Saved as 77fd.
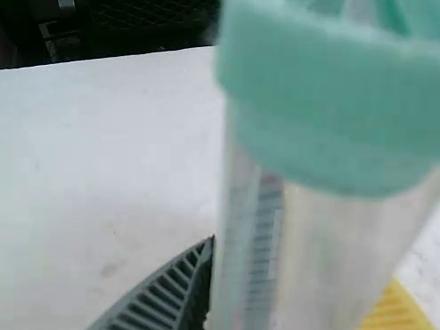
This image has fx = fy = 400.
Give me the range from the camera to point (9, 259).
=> As far as I can tell, point (9, 259) is 283 millimeters from the camera.
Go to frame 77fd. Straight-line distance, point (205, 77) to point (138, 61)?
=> The actual distance between point (205, 77) and point (138, 61) is close to 83 millimeters.
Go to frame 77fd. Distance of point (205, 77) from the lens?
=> In camera coordinates, point (205, 77) has a depth of 441 millimeters.
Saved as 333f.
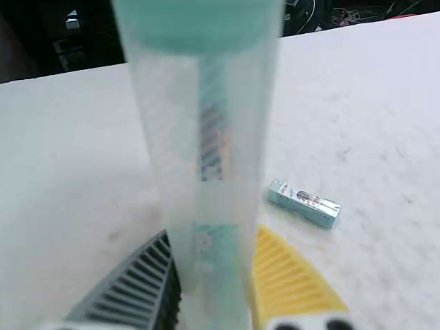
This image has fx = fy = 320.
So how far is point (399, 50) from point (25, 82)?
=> The direct distance between point (399, 50) and point (25, 82) works out to 527 millimeters.
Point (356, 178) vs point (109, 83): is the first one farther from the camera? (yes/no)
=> No
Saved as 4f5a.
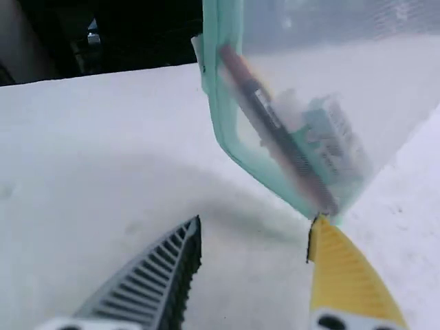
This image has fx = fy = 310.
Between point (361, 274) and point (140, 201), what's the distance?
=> Measured in 3D, the distance from point (361, 274) to point (140, 201) is 252 millimeters.
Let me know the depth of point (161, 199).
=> From the viewpoint of this photo, point (161, 199) is 314 millimeters away.
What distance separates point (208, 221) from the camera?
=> In camera coordinates, point (208, 221) has a depth of 296 millimeters.
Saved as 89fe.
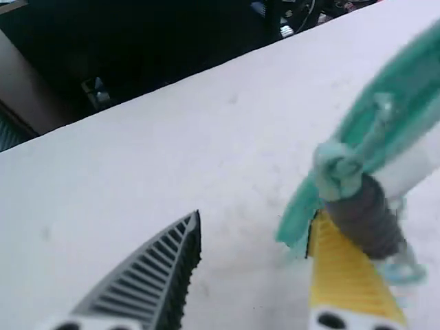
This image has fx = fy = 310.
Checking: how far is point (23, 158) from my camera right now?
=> In this image, the depth of point (23, 158) is roughly 477 millimeters.
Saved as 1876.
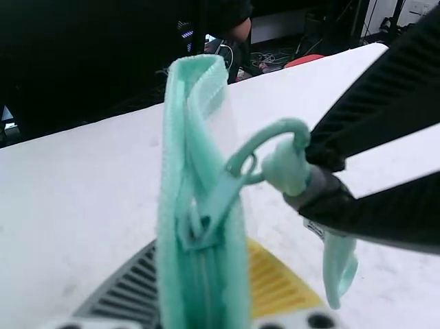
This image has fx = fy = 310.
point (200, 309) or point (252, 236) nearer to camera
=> In the depth comparison of point (200, 309) and point (252, 236), the closer one is point (200, 309).
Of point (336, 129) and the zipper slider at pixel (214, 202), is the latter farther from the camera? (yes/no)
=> No
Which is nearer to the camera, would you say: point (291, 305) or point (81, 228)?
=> Of point (291, 305) and point (81, 228), the one in front from the camera's view is point (291, 305).
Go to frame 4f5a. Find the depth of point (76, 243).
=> Point (76, 243) appears at a camera distance of 281 millimeters.
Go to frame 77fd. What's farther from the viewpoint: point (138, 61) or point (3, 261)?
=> Of point (138, 61) and point (3, 261), the one with the larger depth is point (138, 61).
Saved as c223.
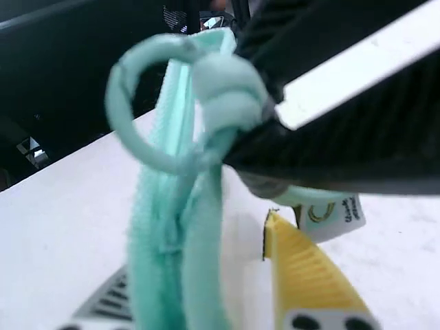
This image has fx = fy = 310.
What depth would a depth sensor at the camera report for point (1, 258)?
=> Relative to the camera, point (1, 258) sits at a depth of 380 millimeters.
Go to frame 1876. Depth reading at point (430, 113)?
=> The camera depth at point (430, 113) is 108 millimeters.
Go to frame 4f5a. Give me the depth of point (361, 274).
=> As far as I can tell, point (361, 274) is 92 millimeters from the camera.
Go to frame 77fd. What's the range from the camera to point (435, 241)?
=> Point (435, 241) has a depth from the camera of 281 millimeters.
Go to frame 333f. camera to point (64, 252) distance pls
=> Point (64, 252) sits 261 millimeters from the camera.
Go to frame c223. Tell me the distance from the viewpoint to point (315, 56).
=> Relative to the camera, point (315, 56) sits at a depth of 87 millimeters.
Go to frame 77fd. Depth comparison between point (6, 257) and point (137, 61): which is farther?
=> Between point (6, 257) and point (137, 61), the one lying at greater depth is point (137, 61).
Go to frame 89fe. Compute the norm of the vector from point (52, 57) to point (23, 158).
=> The actual distance between point (52, 57) and point (23, 158) is close to 918 millimeters.
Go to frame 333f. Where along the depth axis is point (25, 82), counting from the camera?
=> The distance from the camera to point (25, 82) comes out to 430 millimeters.
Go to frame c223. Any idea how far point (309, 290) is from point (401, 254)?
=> The direct distance between point (309, 290) and point (401, 254) works out to 220 millimeters.
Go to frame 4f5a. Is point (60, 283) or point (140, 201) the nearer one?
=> For point (60, 283) versus point (140, 201), closer to the camera is point (60, 283).
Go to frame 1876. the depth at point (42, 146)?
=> The picture puts point (42, 146) at a depth of 468 millimeters.
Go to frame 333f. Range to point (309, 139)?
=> The estimated depth of point (309, 139) from the camera is 344 millimeters.
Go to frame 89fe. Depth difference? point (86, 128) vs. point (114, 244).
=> Point (86, 128) is farther from the camera than point (114, 244) by 165 millimeters.
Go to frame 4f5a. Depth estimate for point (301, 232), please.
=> The distance from the camera to point (301, 232) is 289 millimeters.
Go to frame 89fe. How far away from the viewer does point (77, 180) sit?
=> The z-distance from the camera to point (77, 180) is 412 millimeters.
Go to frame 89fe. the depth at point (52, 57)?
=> The camera depth at point (52, 57) is 1218 millimeters.
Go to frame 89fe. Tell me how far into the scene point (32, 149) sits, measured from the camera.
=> From the lens, point (32, 149) is about 487 millimeters away.
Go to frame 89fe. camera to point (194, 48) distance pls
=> The picture puts point (194, 48) at a depth of 799 millimeters.
